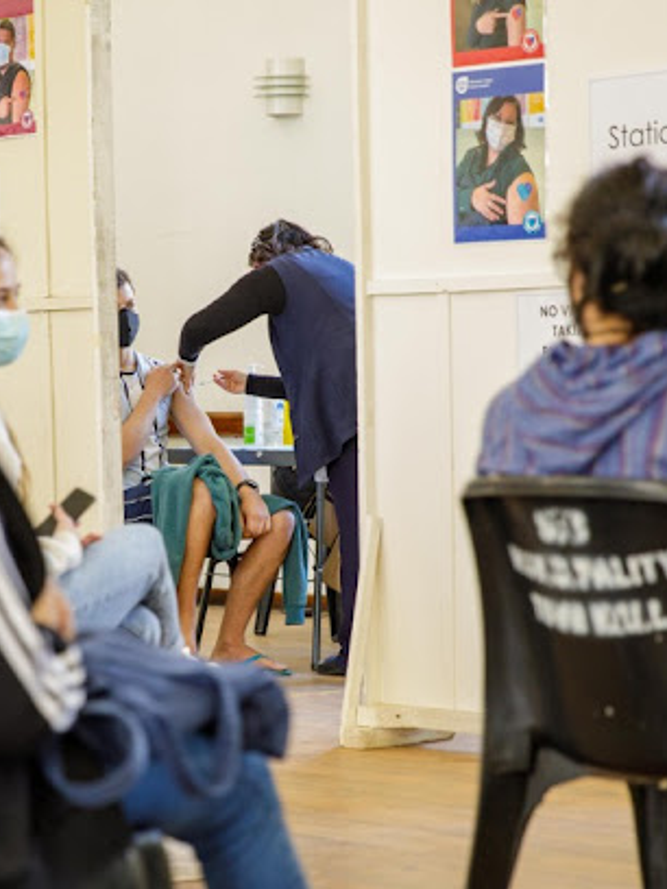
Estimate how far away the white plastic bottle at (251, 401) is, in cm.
876.6
